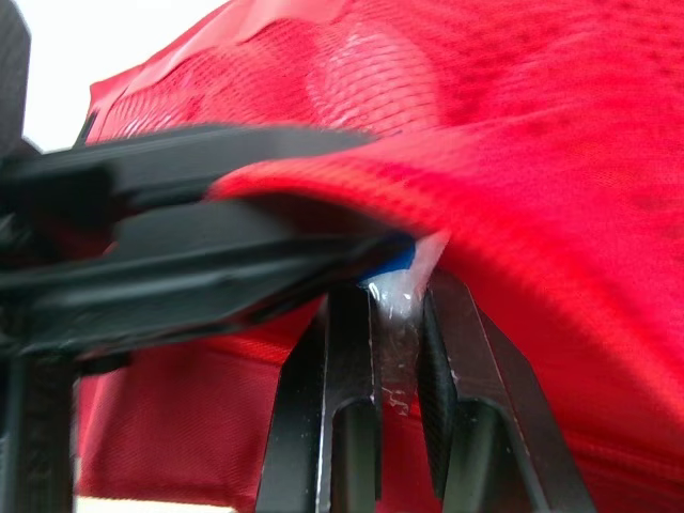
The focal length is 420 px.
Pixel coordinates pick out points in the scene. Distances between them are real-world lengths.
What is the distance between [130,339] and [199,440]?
62 mm

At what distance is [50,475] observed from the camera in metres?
0.067

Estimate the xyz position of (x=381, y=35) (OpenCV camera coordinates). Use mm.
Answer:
(10, -59, 110)

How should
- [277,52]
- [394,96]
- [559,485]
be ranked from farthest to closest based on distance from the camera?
[277,52]
[394,96]
[559,485]

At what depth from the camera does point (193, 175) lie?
62 millimetres

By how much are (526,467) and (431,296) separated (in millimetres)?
30

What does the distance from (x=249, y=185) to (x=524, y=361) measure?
0.050 m

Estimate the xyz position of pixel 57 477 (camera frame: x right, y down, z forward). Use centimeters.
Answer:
(-4.7, 3.6, 6.8)

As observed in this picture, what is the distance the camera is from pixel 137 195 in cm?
6.3

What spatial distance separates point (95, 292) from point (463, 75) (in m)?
0.086

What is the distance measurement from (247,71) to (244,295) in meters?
0.096

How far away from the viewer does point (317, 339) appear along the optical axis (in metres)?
0.069

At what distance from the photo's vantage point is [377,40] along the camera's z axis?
4.33 inches

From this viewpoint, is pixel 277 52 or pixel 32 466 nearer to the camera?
pixel 32 466

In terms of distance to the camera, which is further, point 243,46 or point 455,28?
point 243,46

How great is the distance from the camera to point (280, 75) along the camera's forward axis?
126 mm

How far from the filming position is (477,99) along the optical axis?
0.302ft

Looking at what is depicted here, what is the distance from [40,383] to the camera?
6.5 cm

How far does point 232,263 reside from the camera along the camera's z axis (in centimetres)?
6.1

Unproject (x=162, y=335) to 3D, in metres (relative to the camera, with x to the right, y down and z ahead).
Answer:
(-0.027, 0.012, 0.062)

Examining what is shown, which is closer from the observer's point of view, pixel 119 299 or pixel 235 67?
pixel 119 299

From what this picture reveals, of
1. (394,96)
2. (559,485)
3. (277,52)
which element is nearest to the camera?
(559,485)

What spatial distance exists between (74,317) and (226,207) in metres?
0.028
